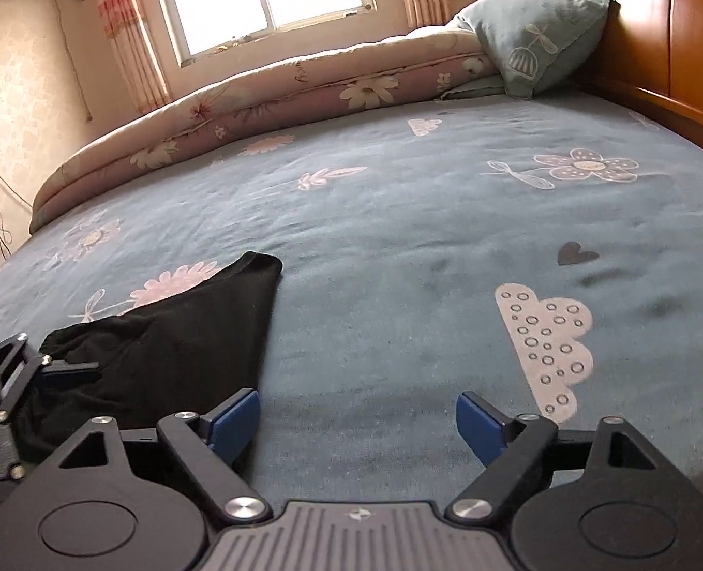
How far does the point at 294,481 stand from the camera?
0.679ft

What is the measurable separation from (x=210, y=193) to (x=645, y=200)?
714mm

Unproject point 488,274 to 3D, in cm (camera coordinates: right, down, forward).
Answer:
(11.7, -1.0, 31.7)

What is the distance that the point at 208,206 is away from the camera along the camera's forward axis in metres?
0.641

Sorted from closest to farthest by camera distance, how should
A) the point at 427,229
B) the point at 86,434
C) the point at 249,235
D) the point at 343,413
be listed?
the point at 86,434
the point at 343,413
the point at 427,229
the point at 249,235

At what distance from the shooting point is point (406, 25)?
6.925 ft

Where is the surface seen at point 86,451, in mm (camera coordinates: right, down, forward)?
(-62, 37, 68)

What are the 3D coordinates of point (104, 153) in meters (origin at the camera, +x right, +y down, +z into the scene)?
(-0.883, -0.486, 1.117)

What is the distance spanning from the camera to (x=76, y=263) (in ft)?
2.073

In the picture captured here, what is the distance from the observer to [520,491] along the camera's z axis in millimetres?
61

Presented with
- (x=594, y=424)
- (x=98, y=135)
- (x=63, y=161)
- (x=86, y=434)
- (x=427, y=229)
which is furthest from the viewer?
(x=98, y=135)

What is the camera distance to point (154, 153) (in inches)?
43.55

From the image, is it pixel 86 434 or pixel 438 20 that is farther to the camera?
pixel 438 20

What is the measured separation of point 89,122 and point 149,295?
2654 mm

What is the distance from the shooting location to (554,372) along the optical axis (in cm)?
22.3

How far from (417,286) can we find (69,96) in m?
2.886

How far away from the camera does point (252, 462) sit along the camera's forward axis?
0.728 feet

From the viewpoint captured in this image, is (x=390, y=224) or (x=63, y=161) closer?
(x=390, y=224)

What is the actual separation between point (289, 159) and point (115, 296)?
44.6 centimetres

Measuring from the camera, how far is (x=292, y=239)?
0.453m

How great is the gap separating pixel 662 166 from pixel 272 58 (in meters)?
2.501

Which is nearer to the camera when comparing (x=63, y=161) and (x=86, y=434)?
(x=86, y=434)

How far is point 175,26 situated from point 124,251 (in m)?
2.557
